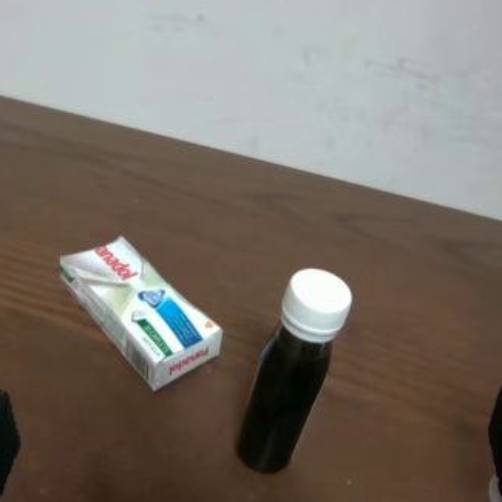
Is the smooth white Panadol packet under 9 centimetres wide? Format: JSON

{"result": true}

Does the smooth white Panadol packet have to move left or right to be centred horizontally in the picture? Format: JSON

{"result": "right"}

